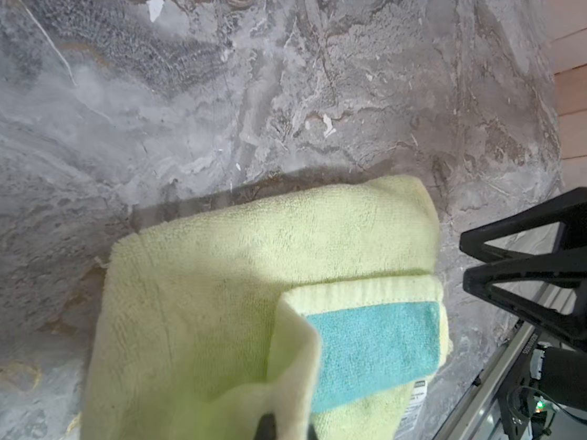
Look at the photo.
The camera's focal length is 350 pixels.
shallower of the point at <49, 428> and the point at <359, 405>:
The point at <49, 428>
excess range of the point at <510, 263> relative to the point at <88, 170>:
2.6 inches
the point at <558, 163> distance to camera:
22.2 inches
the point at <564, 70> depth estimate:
23.8 inches
